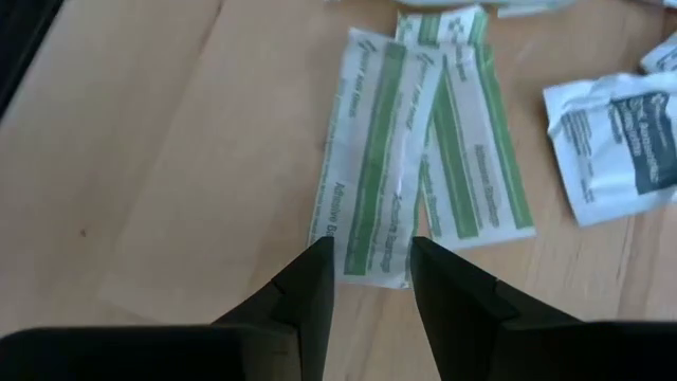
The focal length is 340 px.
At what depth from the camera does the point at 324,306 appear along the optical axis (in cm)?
8.1

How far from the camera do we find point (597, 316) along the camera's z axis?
115mm

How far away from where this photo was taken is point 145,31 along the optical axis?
0.387ft

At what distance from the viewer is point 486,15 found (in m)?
0.124

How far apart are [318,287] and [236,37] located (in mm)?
94

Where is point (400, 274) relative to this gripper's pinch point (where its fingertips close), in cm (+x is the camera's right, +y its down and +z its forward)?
(0.8, 0.9, 0.3)

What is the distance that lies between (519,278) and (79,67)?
0.165m

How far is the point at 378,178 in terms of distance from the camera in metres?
0.116

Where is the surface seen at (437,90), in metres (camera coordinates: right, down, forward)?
(0.033, -0.035, 0.120)

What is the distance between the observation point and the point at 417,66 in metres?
0.121

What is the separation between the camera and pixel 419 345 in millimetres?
110

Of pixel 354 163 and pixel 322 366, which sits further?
pixel 354 163

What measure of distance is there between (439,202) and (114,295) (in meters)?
0.108

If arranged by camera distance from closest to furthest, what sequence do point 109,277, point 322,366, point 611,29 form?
point 322,366 → point 109,277 → point 611,29

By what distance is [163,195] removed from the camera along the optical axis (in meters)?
0.111

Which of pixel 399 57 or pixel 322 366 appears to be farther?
pixel 399 57

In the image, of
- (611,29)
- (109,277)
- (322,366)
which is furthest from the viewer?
(611,29)

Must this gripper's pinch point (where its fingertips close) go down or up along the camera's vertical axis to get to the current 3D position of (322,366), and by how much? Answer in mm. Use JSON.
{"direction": "down", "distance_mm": 24}

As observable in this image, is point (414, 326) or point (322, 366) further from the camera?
point (414, 326)

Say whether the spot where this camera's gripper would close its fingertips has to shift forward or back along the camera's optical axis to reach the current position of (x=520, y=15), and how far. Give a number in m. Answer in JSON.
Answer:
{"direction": "forward", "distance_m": 0.018}

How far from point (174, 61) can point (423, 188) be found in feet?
0.316

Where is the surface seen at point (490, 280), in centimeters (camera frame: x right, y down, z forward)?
(3.1, 2.0, 7.3)

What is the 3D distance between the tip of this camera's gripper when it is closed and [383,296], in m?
0.017

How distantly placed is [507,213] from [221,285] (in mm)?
98

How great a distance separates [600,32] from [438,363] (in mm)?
135

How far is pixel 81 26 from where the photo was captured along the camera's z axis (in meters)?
0.117

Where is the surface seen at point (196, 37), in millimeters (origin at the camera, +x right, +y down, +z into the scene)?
(-52, -53, 119)
